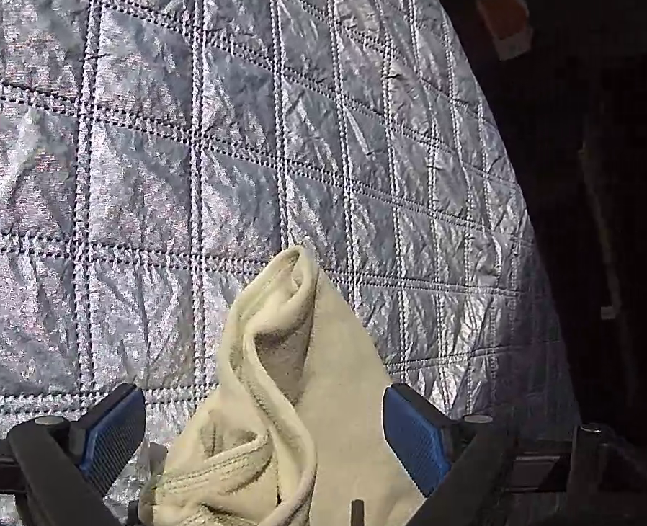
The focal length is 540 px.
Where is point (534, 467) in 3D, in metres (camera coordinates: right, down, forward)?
(0.039, 0.036, 0.086)

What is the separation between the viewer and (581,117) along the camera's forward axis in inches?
37.57

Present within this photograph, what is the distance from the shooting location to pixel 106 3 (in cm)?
17.5

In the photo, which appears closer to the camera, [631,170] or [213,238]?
[213,238]

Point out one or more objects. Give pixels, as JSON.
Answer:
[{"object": "cloth", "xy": [287, 413]}]

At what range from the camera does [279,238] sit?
0.233 m

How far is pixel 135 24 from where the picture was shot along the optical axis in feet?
0.600

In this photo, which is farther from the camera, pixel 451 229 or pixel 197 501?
pixel 451 229

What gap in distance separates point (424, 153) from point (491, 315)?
152 mm

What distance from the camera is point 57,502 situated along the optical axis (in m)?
0.065

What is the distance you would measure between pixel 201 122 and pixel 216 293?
69mm

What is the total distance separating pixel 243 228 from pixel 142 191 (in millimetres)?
50

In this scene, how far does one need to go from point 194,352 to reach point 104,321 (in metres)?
0.040

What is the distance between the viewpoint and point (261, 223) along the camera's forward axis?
0.740ft

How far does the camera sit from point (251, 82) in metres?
0.230

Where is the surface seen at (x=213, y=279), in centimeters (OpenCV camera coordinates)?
(-4.2, 0.7, 20.4)

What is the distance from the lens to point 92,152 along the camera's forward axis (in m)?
0.167

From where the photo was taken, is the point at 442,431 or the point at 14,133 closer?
the point at 442,431
